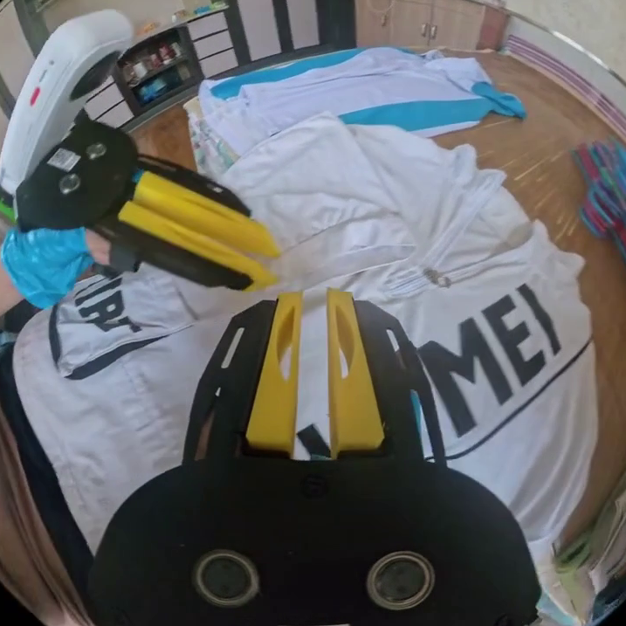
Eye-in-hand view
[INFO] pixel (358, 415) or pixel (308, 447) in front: Pixel (358, 415).
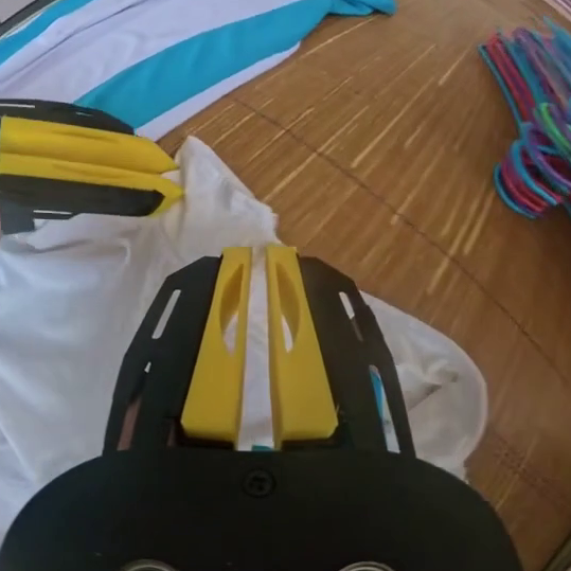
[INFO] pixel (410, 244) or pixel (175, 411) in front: Pixel (175, 411).
